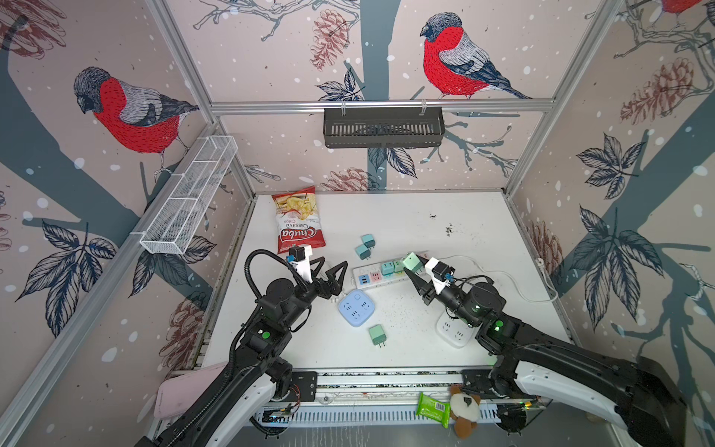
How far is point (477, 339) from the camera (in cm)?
59.9
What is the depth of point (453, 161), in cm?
116.4
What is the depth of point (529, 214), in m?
1.123
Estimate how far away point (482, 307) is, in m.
0.541
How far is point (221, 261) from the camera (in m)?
1.070
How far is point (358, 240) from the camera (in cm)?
106.6
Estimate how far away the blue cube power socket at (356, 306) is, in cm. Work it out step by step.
Real size ≈ 10.3 cm
Endpoints: (345, 317), (368, 294)
Size in the image = √((368 − 345)² + (317 − 294)²) = 33 px
Focal length ≈ 270 px
Distance = focal length × real size / size in the image = 270 × 10.3 / 33 = 84.3 cm
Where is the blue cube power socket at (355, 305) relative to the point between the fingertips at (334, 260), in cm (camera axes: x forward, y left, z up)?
13.1, -5.4, -16.8
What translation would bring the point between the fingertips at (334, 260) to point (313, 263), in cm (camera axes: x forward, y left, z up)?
0.1, 5.9, -0.7
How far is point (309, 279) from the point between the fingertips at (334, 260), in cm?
10.6
